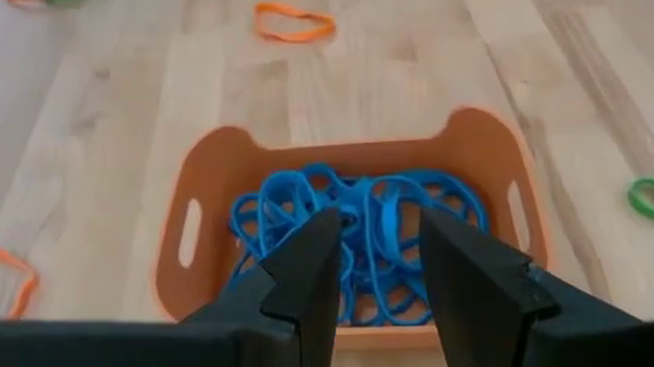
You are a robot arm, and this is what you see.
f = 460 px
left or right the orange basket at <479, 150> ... right
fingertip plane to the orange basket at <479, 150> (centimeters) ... 11.2
